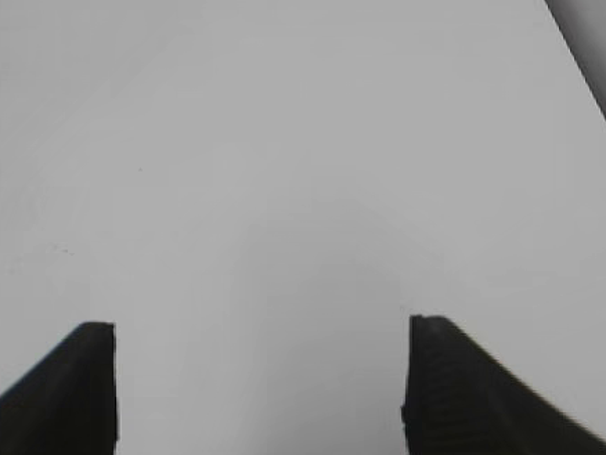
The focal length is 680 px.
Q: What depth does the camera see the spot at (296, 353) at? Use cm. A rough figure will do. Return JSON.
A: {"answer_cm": 37}
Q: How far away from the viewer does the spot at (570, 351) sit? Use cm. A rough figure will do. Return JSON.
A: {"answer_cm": 37}
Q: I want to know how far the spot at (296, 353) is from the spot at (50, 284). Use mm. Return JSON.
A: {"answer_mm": 153}
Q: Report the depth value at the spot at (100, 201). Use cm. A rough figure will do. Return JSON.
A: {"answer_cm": 43}
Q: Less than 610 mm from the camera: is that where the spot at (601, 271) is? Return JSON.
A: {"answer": true}
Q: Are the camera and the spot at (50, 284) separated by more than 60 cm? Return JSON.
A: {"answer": false}
